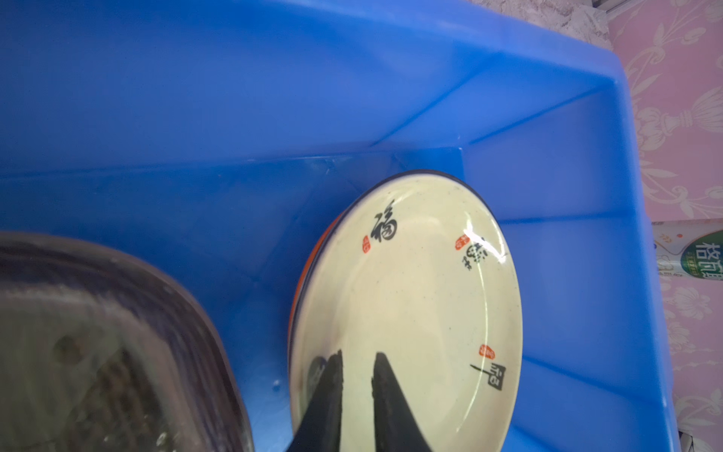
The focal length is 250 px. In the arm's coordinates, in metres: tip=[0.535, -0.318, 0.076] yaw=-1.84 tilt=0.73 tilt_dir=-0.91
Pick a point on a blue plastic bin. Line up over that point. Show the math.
Blue plastic bin: at (199, 126)
Where the gripper would land: (335, 350)
Offset right in the picture ≈ -0.053 m
Offset up in the picture ≈ 0.081 m
Picture right, in the arm's axes = (cos(yaw), sin(yaw)) = (cos(-1.84), sin(-1.84)) = (-0.266, -0.964)
Picture up, in the arm's axes = (-sin(yaw), cos(yaw)) = (0.964, -0.266)
Move = offset right × picture right + offset up × picture up = -0.053 × (-0.266, -0.964) + 0.081 × (0.964, -0.266) = (0.092, 0.030) m
New position = tip + move = (0.535, -0.318) + (0.092, 0.030) = (0.627, -0.288) m
Length of the move = √(0.092² + 0.030²) = 0.097 m
Lined up before moving (within 0.02 m)? 0.097 ≥ 0.02, so no
